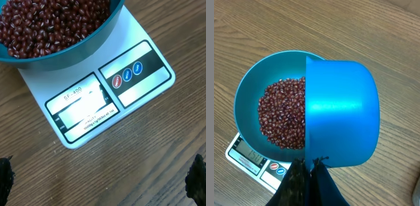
Operator: From the blue scoop seen at x=340, y=111, how far is the point at x=250, y=71? Measure in cm. Return JSON.
Robot: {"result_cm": 22.7}
Operator: i need the depth for the blue scoop seen at x=340, y=111
Measure in cm. Return JSON.
Robot: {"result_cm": 8.5}
Operator: Given the point at x=342, y=93 and the point at x=387, y=47, return the one closer to the camera. Return JSON.
Robot: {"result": "point at x=342, y=93"}
Operator: what is distance of the point at x=400, y=145 to the camera
Measure in cm. Return JSON.
Robot: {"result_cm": 35.4}
